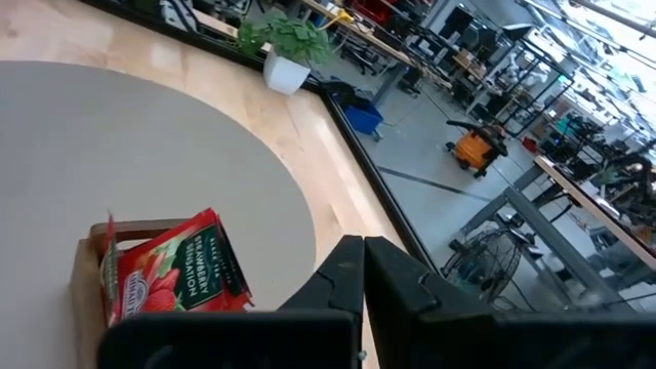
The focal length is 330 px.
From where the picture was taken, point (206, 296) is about 0.17 meters away.
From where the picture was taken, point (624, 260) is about 2.58 meters away.
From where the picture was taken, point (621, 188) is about 2.20 meters away.
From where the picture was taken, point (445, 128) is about 4.75 meters away.
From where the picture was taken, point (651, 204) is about 2.13 meters away.
